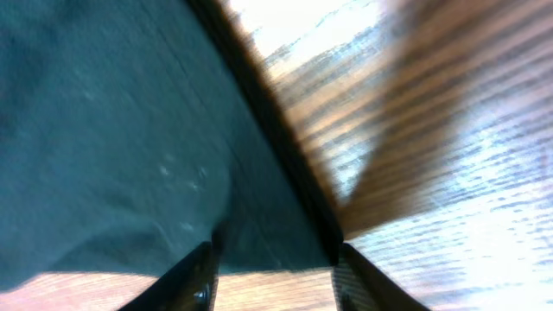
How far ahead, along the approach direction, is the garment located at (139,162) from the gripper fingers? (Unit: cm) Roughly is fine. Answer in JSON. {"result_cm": 2}
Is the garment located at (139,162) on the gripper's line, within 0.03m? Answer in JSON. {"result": false}
